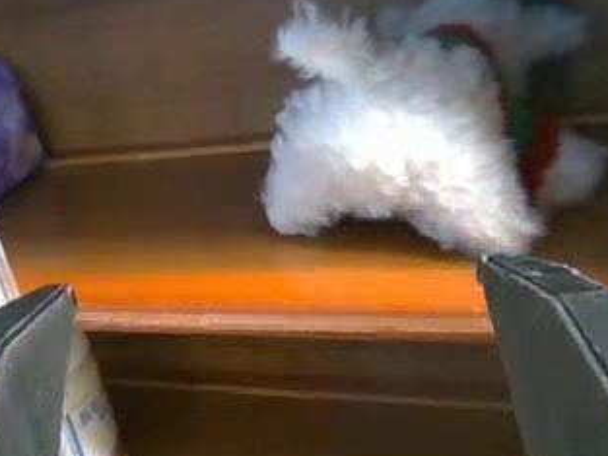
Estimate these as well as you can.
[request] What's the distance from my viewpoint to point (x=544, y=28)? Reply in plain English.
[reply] The z-distance from the camera to point (x=544, y=28) is 0.394 m.
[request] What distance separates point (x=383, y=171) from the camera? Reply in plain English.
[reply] Along the camera's viewing axis, point (x=383, y=171) is 0.323 m out.
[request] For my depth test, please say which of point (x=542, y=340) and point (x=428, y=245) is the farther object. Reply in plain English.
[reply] Between point (x=542, y=340) and point (x=428, y=245), the one lying at greater depth is point (x=428, y=245).
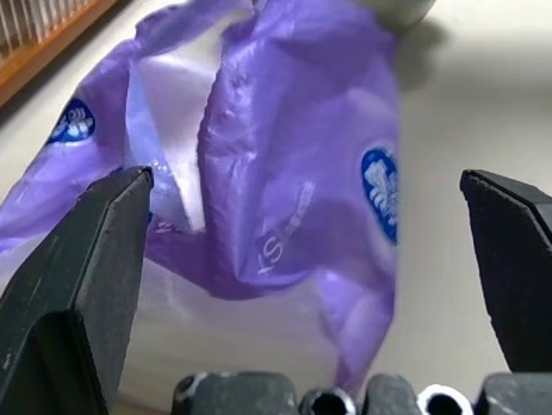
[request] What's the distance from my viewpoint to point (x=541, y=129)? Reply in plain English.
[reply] The z-distance from the camera to point (x=541, y=129) is 0.279 m.
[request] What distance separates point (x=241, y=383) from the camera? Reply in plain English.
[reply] Along the camera's viewing axis, point (x=241, y=383) is 0.065 m out.
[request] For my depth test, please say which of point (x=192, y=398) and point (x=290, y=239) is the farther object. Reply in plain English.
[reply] Between point (x=192, y=398) and point (x=290, y=239), the one lying at greater depth is point (x=290, y=239).
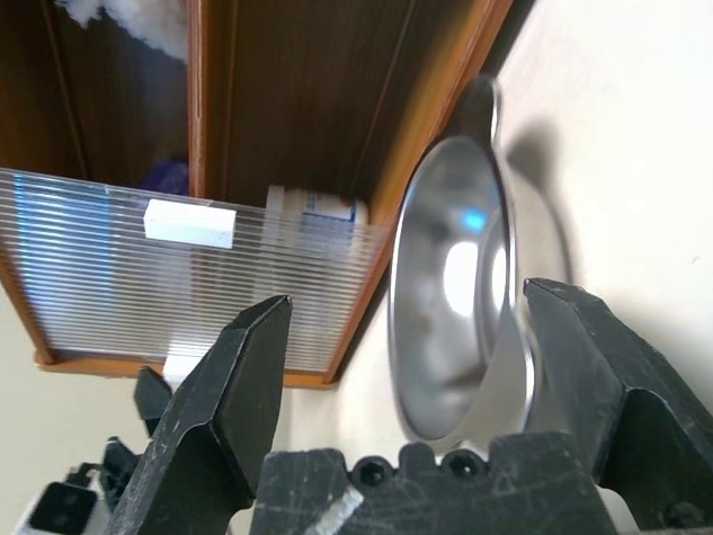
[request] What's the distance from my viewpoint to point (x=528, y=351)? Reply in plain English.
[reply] The z-distance from the camera to point (x=528, y=351) is 0.113 m.
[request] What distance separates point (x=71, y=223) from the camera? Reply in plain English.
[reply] Along the camera's viewing axis, point (x=71, y=223) is 0.341 m out.
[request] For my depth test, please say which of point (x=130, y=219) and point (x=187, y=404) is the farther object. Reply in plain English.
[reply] Between point (x=130, y=219) and point (x=187, y=404), the one lying at greater depth is point (x=130, y=219).
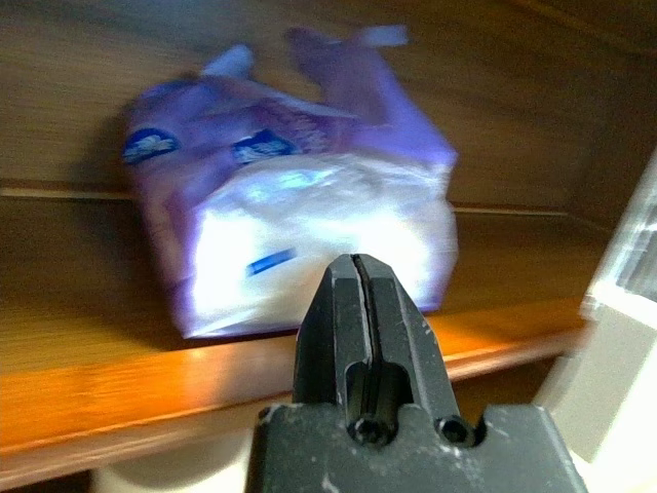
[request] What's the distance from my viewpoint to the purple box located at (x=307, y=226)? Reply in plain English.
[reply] The z-distance from the camera to the purple box located at (x=307, y=226) is 0.115 m.
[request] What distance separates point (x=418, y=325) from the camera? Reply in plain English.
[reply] Along the camera's viewing axis, point (x=418, y=325) is 0.080 m out.
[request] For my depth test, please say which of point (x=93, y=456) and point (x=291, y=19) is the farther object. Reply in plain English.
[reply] Between point (x=93, y=456) and point (x=291, y=19), the one lying at greater depth is point (x=291, y=19).
